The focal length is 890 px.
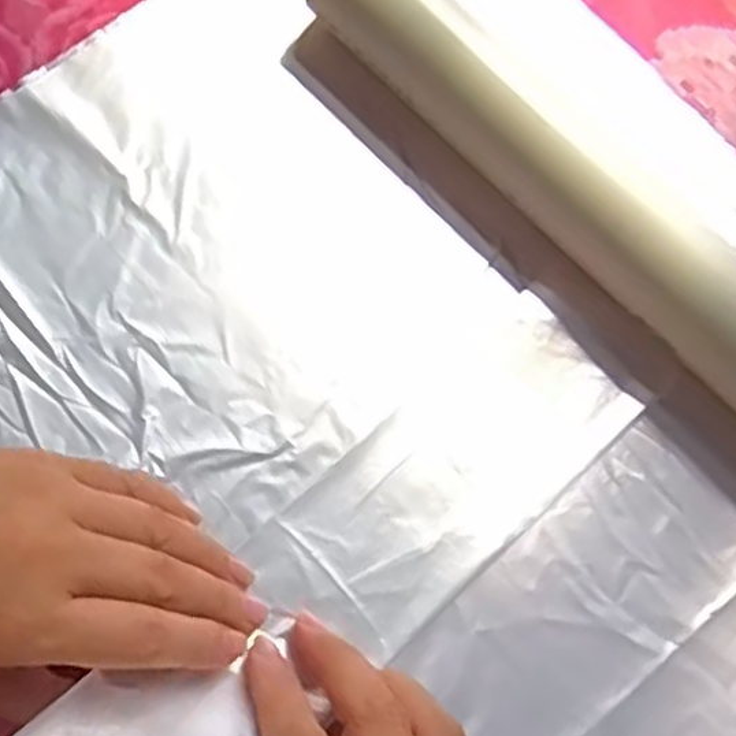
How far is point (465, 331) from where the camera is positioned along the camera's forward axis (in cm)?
34.3

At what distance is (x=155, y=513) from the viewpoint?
0.274 metres

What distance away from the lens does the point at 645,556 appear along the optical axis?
1.095 feet

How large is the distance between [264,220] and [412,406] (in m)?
0.090

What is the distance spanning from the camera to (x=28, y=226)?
0.319m

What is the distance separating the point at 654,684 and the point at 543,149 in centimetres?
19.3

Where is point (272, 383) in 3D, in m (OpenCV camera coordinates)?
(-0.036, 0.006, 0.323)

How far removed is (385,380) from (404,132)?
3.94 inches

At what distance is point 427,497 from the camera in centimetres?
32.2

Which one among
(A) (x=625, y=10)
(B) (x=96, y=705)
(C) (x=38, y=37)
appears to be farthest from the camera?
(A) (x=625, y=10)

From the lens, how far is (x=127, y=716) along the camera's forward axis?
0.848 ft

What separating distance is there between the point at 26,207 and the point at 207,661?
0.178 meters

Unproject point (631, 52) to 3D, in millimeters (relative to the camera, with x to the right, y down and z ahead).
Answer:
(104, -129, 384)

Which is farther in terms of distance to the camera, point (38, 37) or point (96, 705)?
point (38, 37)

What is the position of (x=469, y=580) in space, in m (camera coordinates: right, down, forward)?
(0.033, 0.074, 0.319)

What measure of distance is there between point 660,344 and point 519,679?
0.132 m

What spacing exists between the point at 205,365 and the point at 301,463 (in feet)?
0.162

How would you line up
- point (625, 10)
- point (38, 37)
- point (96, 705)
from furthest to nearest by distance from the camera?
point (625, 10) > point (38, 37) > point (96, 705)

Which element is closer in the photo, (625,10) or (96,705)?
(96,705)

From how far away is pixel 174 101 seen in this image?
343 mm

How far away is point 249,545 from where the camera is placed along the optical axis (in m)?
0.306

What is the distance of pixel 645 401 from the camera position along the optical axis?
1.139 ft
